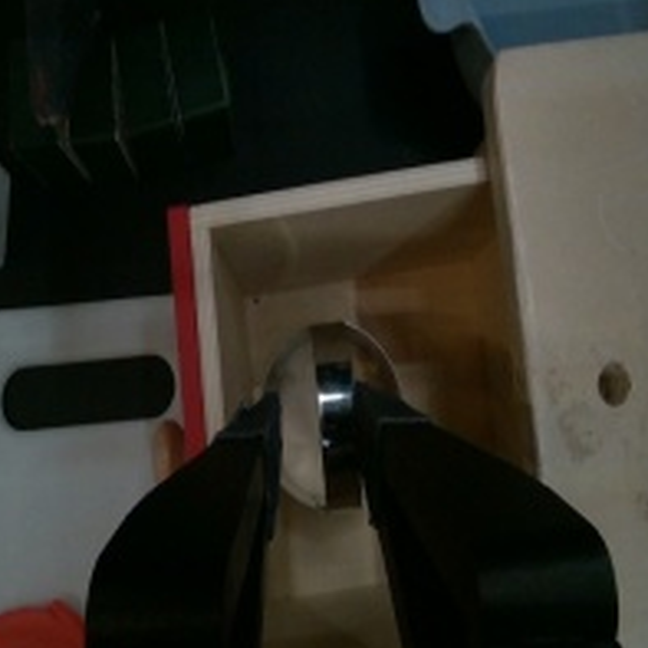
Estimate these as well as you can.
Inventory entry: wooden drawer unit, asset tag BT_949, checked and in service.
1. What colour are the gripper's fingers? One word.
Black
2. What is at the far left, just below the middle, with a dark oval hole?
It is a pale, flat board with an elongated handle slot.
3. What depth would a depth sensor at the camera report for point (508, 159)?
5.4 inches
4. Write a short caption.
A black gripper holds a shiny metal object over an open wooden drawer.
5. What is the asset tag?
BT_949
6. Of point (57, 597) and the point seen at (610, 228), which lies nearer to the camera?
the point seen at (610, 228)
